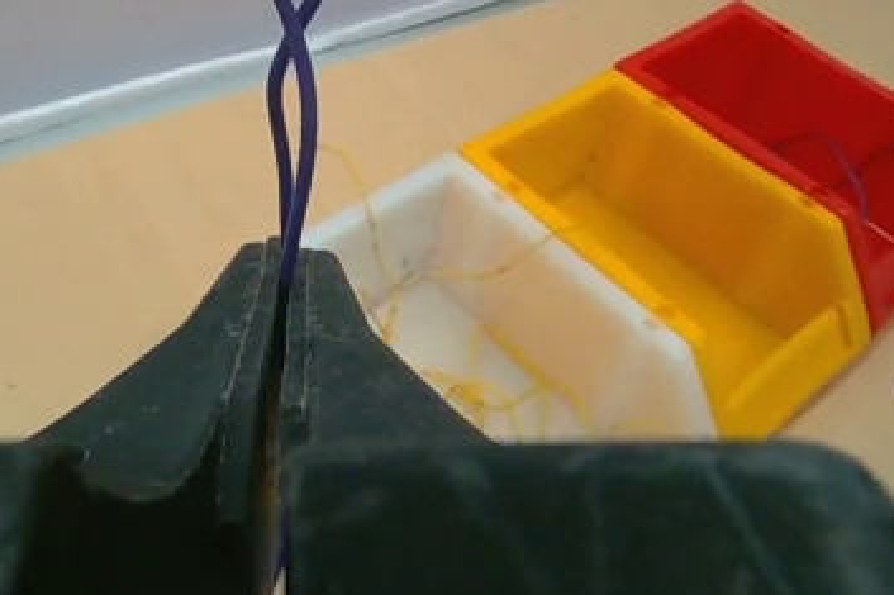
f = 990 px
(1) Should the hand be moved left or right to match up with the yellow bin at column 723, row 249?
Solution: right
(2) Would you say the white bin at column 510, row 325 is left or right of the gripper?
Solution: right
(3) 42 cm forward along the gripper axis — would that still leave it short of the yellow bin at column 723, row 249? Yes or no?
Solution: no
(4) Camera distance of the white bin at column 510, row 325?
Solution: 47.0 cm
